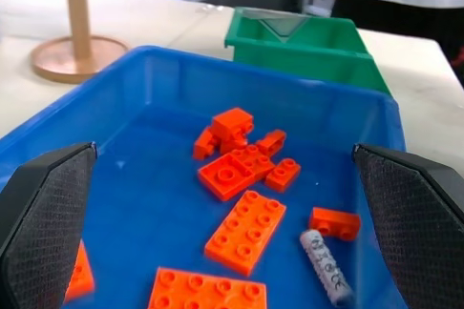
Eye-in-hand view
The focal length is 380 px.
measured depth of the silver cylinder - 217 mm
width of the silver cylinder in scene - 14 mm
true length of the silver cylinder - 47 mm
